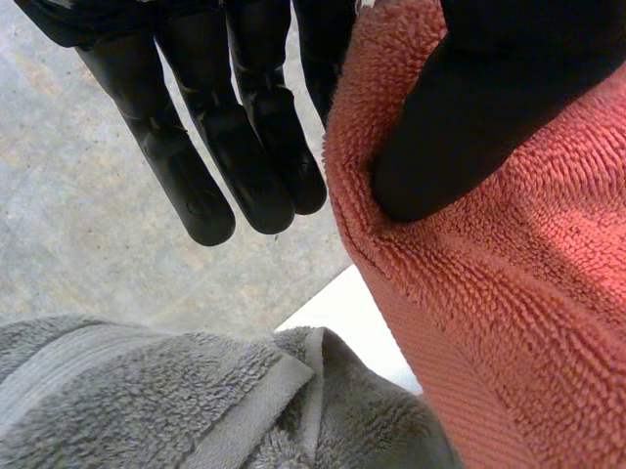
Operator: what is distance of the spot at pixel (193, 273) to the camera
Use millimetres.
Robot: I'd estimate 526 millimetres.
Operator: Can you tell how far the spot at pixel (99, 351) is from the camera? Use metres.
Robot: The depth is 0.156 metres.
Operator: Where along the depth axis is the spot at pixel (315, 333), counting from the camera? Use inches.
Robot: 7.3 inches.
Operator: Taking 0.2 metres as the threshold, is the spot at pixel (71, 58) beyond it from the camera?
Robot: yes
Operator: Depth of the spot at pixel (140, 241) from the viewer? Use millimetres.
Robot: Approximately 510 millimetres.
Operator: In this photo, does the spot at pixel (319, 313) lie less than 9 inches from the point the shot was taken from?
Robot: no
